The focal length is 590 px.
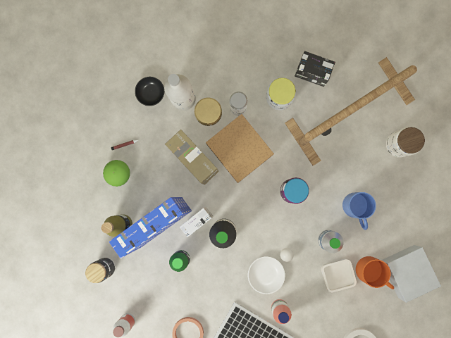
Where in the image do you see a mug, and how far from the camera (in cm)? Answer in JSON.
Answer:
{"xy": [359, 207], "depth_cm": 181.1}

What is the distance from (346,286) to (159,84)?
846 millimetres

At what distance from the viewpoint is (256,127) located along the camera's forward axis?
183.2 centimetres

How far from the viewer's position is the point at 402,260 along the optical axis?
5.649ft

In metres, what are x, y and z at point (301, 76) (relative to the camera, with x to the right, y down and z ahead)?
(0.235, -0.285, 1.802)

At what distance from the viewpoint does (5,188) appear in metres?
1.835

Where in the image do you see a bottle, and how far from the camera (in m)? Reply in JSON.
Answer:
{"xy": [123, 325], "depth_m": 1.687}

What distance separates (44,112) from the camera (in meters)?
1.845

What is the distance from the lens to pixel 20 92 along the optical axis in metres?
1.849

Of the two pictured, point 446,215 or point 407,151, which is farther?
point 446,215

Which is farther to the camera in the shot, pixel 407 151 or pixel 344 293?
pixel 344 293

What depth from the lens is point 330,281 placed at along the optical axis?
5.914ft

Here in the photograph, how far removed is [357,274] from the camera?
1787 millimetres

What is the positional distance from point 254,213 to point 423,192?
0.527 meters

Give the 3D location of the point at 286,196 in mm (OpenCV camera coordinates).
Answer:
(176, 78, 1691)

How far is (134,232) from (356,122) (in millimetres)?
782

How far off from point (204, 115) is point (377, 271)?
71.5 centimetres

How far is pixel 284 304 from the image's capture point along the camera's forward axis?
172.0 cm
